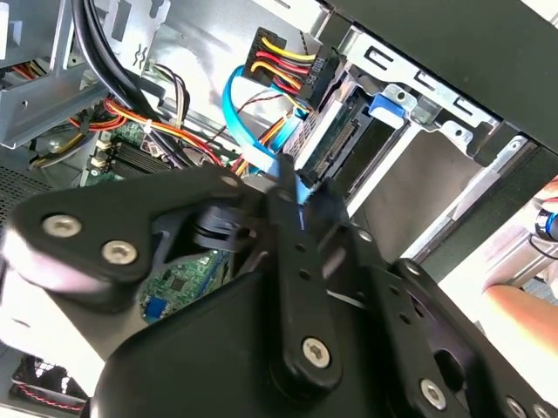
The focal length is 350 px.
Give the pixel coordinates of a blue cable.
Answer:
(262, 156)

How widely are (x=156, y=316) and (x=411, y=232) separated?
34.5 cm

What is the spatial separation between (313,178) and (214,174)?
0.293ft

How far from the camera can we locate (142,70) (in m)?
0.248

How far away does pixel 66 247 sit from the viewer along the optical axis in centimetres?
6.4

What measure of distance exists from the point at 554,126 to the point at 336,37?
103mm

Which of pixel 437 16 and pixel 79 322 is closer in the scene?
pixel 79 322

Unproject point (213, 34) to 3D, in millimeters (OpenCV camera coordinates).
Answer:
(-55, -146, 290)

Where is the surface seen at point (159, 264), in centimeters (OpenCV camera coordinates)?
(-3.4, 1.6, 9.7)

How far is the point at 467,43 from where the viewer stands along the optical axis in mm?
133

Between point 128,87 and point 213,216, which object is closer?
point 213,216

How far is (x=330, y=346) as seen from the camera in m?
0.067

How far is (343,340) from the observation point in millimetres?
79

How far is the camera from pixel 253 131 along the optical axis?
1.100ft

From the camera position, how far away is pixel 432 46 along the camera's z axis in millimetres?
134

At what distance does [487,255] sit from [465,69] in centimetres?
34.1

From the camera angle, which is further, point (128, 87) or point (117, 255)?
point (128, 87)

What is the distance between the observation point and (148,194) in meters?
0.088
